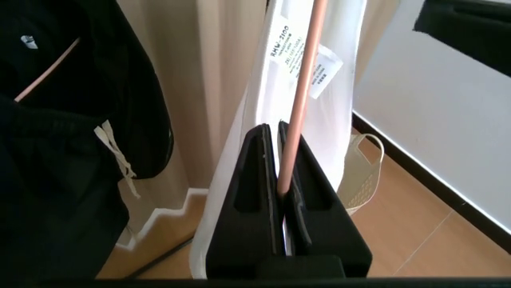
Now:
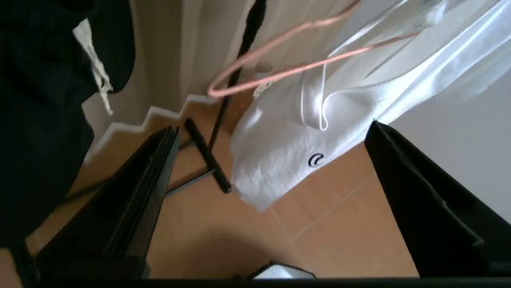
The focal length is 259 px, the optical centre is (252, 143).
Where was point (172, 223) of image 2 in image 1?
out of view
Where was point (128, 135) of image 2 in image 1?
[171, 219]
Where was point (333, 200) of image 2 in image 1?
[393, 264]
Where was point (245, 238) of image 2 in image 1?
out of view
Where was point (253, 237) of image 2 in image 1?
out of view
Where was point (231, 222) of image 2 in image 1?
out of view
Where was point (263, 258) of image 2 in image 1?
out of view
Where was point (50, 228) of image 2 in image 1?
out of view
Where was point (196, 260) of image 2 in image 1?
out of view
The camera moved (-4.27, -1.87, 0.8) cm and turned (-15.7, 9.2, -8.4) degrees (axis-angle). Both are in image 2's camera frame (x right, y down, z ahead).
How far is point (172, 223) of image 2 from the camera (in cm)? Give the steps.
Match in image 1: out of view, so can't triangulate
Depth by eye ≈ 104.4 cm
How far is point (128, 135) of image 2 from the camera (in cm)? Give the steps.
Match in image 1: (171, 219)
Lens distortion: small
Without the rotation = (171, 219) rotated by (15.7, -9.2, 8.4) degrees = (121, 133)
Shift in x = 121 - 128 = -7 px, too small to triangulate
Depth by eye ≈ 113.1 cm
